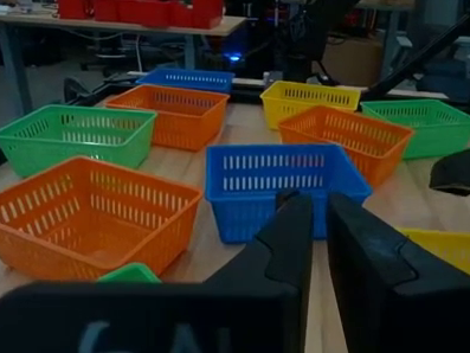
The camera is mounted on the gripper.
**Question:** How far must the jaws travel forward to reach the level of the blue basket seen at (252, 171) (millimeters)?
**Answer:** 327 mm

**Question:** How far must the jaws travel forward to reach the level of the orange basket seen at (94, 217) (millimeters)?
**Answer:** 240 mm

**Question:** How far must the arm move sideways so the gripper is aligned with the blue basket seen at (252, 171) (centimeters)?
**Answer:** left 5.7 cm

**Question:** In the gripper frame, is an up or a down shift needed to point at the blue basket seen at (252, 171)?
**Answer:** down

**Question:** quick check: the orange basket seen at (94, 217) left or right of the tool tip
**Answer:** left

